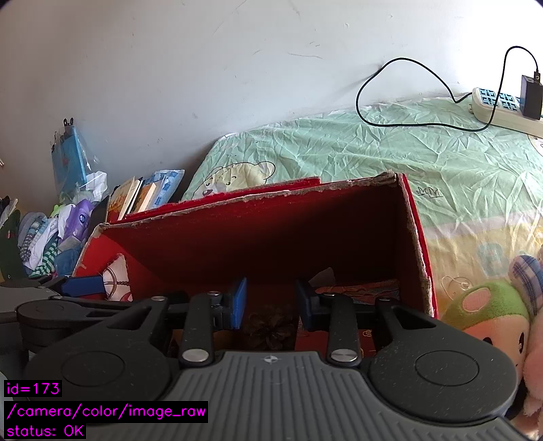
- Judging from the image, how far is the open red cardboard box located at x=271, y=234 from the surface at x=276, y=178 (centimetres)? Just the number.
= 21.1
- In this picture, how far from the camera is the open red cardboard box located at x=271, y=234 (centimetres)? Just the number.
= 19.5
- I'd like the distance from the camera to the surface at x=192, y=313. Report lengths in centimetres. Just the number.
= 7.6
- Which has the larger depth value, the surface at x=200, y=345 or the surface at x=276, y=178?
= surface at x=276, y=178
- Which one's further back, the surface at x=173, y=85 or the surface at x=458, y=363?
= surface at x=173, y=85
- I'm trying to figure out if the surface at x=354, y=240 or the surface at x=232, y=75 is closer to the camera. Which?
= surface at x=354, y=240
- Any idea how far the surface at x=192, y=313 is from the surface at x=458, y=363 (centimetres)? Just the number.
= 8.0
